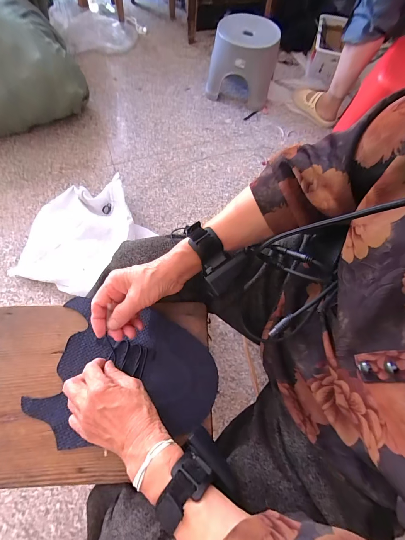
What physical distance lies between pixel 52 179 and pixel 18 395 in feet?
2.847

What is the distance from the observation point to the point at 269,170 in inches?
13.55

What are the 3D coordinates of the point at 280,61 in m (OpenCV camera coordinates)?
(0.388, -1.049, 1.325)

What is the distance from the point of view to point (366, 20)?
2.819 ft

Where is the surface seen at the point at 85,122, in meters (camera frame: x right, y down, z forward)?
(-0.502, -0.635, 1.114)

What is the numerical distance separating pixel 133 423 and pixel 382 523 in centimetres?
31.8

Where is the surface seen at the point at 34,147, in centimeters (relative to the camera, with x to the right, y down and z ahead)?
(-67.4, -49.4, 103.7)

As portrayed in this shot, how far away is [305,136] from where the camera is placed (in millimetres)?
1169

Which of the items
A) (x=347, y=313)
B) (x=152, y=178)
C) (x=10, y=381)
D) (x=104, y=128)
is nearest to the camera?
(x=347, y=313)

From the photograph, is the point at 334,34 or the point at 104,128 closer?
the point at 104,128

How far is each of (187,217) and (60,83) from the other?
646 millimetres

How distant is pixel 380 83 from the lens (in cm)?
86.9

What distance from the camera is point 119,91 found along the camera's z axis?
3.902 ft

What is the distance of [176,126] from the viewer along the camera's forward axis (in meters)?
1.118

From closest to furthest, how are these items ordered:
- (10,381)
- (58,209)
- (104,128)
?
(10,381) → (58,209) → (104,128)

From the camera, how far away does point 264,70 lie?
110.7 centimetres

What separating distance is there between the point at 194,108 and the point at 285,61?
0.585 meters

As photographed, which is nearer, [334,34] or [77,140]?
[77,140]

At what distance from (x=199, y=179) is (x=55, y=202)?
0.520 metres

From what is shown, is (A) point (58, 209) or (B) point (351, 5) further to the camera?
(B) point (351, 5)

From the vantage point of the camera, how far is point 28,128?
3.409 ft

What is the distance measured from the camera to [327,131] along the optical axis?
1.181 meters

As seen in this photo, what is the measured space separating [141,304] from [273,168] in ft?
0.781
